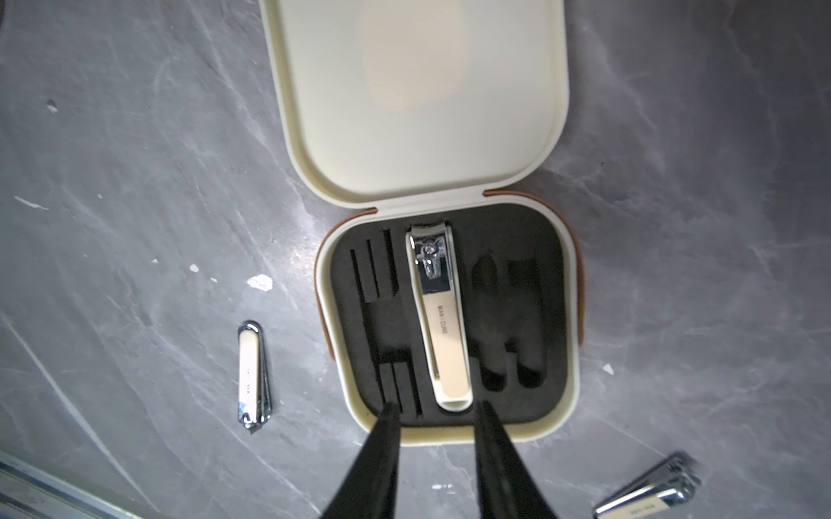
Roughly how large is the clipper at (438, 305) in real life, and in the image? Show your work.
Physical size ≈ 8.4 cm
Opposite edges: (427, 226), (453, 410)
Apparent size = √((453 − 427)² + (410 − 226)²) = 186 px
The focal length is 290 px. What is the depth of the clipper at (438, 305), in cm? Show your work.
Distance = focal length × physical size ÷ apparent size = 290 × 8.4 ÷ 186 = 13.1 cm
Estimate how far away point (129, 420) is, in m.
0.18
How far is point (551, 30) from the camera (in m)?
0.11
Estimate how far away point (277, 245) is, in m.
0.14
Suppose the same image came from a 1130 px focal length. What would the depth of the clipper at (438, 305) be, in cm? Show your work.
Distance = focal length × physical size ÷ apparent size = 1130 × 8.4 ÷ 186 = 51.0 cm
